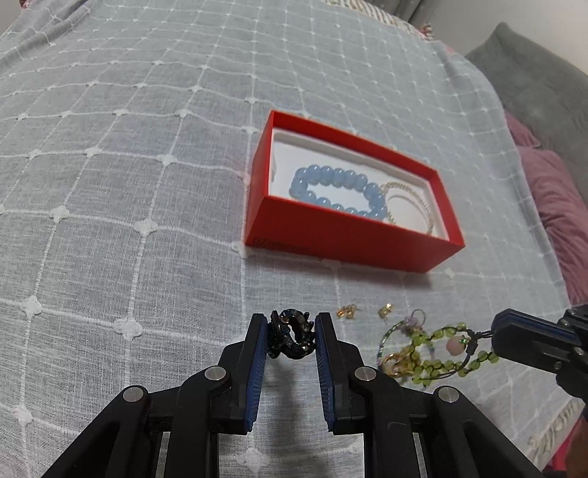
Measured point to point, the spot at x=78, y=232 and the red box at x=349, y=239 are 197 millimetres apart.
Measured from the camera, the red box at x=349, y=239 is 191 millimetres away.
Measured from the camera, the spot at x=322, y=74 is 452 millimetres away.
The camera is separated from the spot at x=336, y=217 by 169 millimetres.
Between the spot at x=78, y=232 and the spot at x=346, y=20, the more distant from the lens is the spot at x=346, y=20.
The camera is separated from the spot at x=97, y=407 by 100 millimetres.
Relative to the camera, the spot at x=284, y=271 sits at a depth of 195 millimetres.
